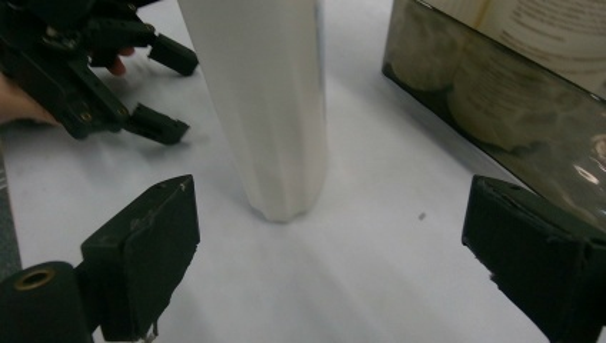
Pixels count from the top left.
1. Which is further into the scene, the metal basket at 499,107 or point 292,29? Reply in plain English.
The metal basket at 499,107 is the more distant one.
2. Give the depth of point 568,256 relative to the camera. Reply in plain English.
Depth: 6.1 cm.
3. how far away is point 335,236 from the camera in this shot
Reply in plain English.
The depth is 20.0 cm.
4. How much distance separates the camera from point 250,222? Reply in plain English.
About 20.9 cm from the camera.
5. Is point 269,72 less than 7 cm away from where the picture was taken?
No
